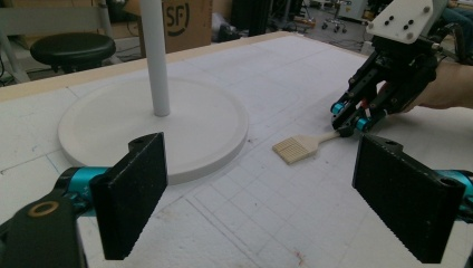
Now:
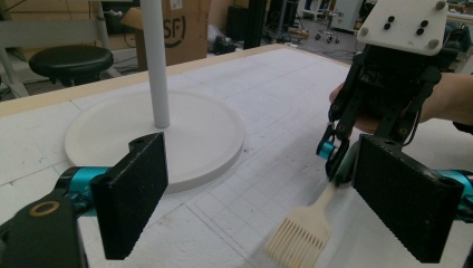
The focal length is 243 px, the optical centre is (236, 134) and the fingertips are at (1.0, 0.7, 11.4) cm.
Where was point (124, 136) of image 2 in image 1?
[121, 125]
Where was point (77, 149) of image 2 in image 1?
[72, 137]
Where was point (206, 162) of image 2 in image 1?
[208, 152]
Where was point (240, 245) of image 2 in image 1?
[243, 241]
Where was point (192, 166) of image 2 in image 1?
[193, 157]
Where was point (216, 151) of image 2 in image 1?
[219, 141]
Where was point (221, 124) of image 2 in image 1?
[224, 113]
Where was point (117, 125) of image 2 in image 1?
[115, 113]
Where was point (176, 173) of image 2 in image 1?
[176, 164]
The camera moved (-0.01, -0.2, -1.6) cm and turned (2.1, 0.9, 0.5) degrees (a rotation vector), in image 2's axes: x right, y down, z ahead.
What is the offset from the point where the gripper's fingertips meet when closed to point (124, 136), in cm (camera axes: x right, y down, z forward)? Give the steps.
In image 1: (121, 125)
Lens distortion: small
Corrected for the turn = (121, 125) rotated by (-2.1, -0.9, -0.5) degrees = (116, 135)
Disparity in x = 116 - 124 = -8 px, too small to triangulate
Depth ≈ 27.3 cm
Right of the camera = (x - centre x) * depth / focal length = (124 - 236) * 27.3 / 243 = -12.6 cm
Down from the camera = (y - centre y) * depth / focal length = (136 - 134) * 27.3 / 243 = 0.2 cm
Offset = (right, down, depth) - fingertips = (-12.6, 0.2, 27.3) - (1.0, 0.7, 11.4) = (-13.6, -0.5, 15.9) cm
If I closed now, would that point be between the fingertips? no
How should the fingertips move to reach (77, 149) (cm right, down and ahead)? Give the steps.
In image 1: (72, 137)
Lens distortion: small
Corrected for the turn = (72, 137) rotated by (-2.1, -0.9, -0.5) degrees = (66, 147)
Disparity in x = 66 - 77 = -11 px
Pixels from centre = 66 - 236 = -170 px
Depth = (focal length * move right - pixels from centre * move ahead) / disparity = (243 * (-0.01) - (-170) * (-1.6)) / (-11) = (-2.43 - 272) / (-11) = -274.43 / (-11) = 24.9 cm
Right of the camera ≈ -16.5 cm
Down from the camera ≈ 1.5 cm
Offset = (right, down, depth) - fingertips = (-16.5, 1.5, 24.9) - (1.0, 0.7, 11.4) = (-17.5, 0.8, 13.5) cm
If I closed now, would that point be between the fingertips? no
